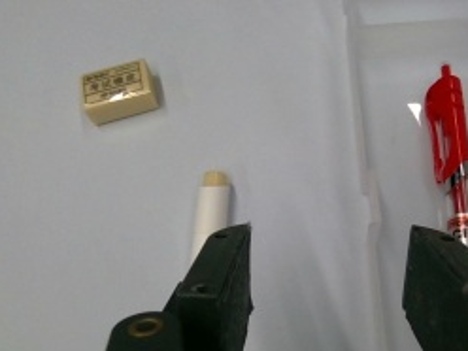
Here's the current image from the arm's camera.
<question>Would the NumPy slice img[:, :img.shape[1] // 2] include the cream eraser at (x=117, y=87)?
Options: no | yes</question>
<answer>yes</answer>
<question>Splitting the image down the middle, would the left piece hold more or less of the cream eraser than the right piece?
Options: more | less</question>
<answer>more</answer>
